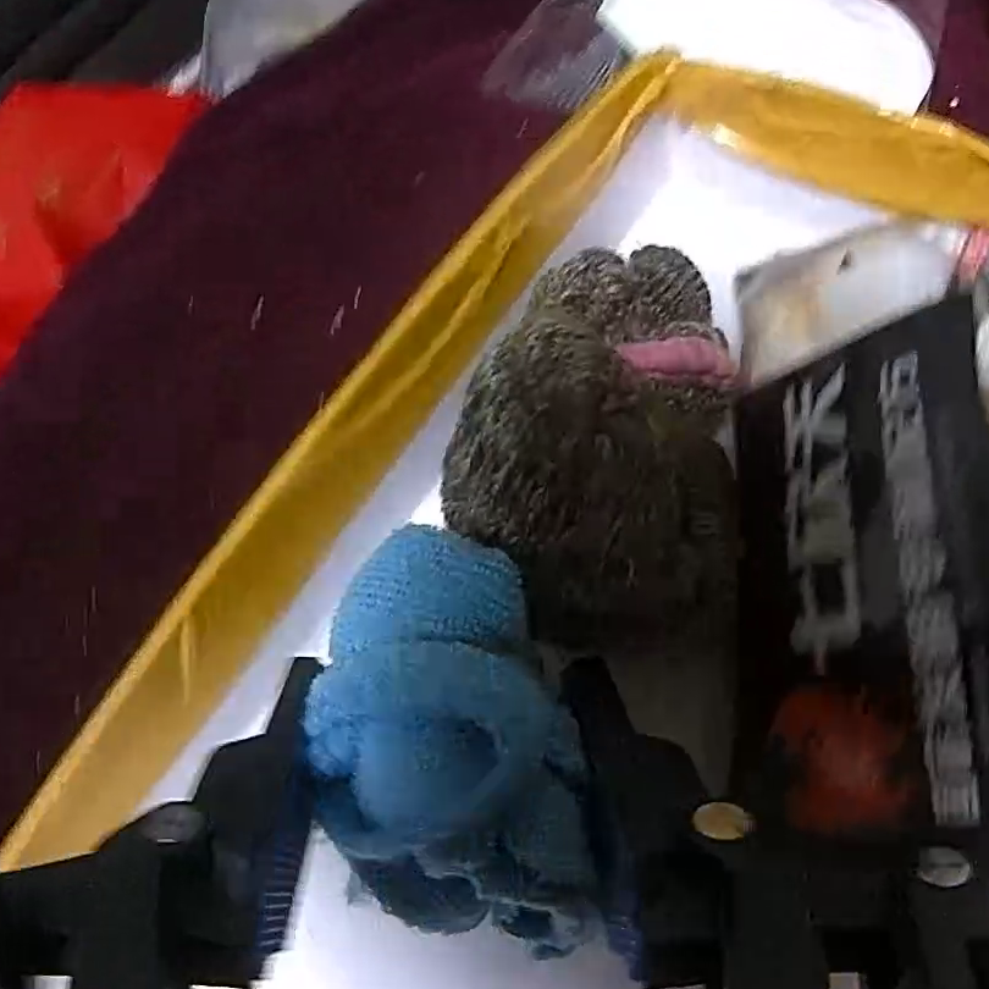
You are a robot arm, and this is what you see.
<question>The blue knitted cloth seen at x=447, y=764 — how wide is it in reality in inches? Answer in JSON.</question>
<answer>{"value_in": 1.4}</answer>
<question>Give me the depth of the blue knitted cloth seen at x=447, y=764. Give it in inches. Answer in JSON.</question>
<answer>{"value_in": 3.5}</answer>
